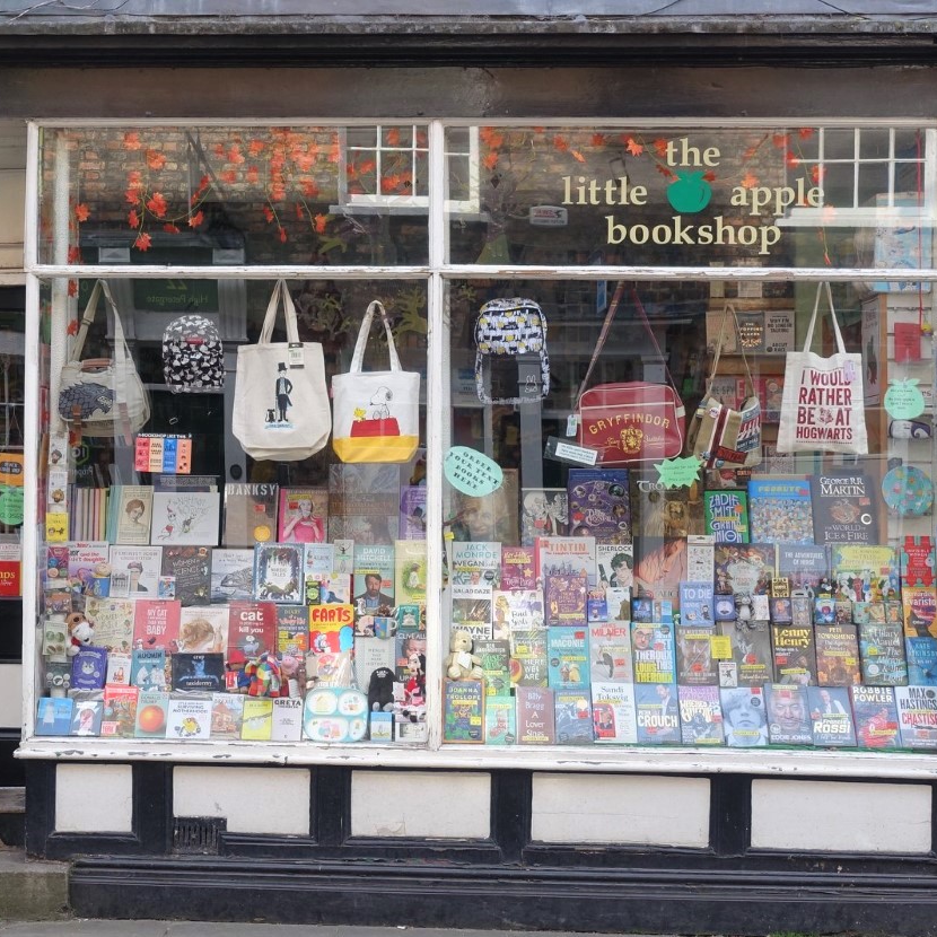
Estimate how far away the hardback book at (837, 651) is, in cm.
554.3
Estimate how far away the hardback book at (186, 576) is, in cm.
578.9
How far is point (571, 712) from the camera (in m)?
5.504
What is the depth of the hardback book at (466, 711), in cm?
548.8
